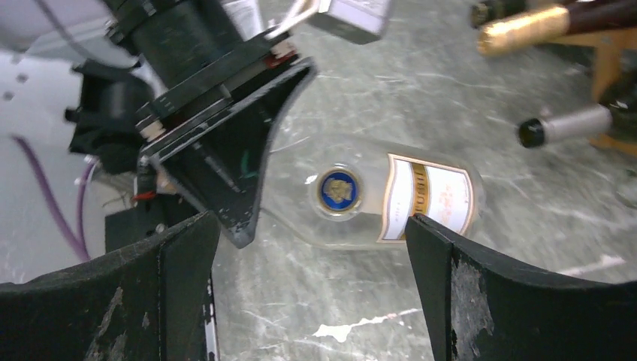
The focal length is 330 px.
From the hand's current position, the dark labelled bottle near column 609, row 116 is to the right.
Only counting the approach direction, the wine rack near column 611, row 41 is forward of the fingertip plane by 22.8 centimetres.
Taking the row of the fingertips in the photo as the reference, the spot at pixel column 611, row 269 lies below it.
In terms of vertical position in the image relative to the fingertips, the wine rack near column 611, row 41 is further up.
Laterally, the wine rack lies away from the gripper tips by 28.8 centimetres to the right.
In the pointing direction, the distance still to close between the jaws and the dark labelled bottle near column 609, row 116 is 15.0 centimetres.
